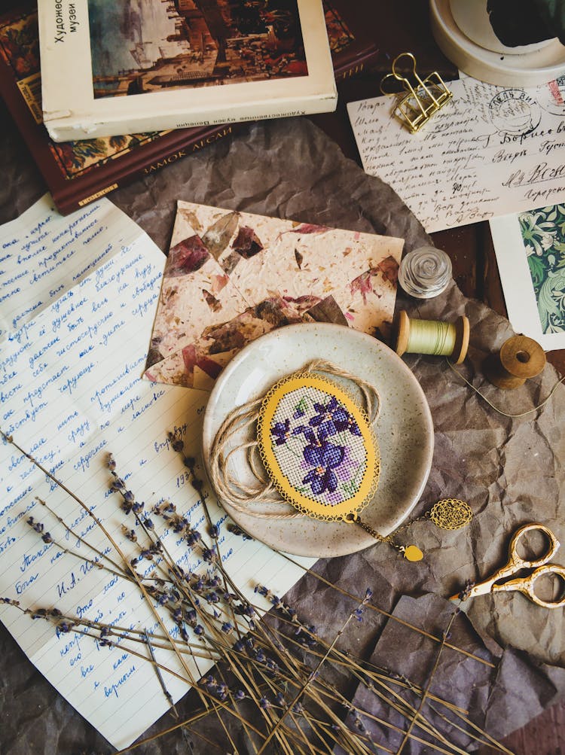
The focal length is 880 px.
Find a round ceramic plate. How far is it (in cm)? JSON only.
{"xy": [390, 431], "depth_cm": 51.9}
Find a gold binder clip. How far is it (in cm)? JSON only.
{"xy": [416, 95], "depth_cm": 57.0}
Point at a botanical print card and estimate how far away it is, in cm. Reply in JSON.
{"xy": [261, 285], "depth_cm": 55.4}
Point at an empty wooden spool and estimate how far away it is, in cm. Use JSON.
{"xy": [514, 362], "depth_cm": 51.5}
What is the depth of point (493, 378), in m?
0.540
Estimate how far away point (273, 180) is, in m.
0.568
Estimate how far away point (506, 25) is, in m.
0.512
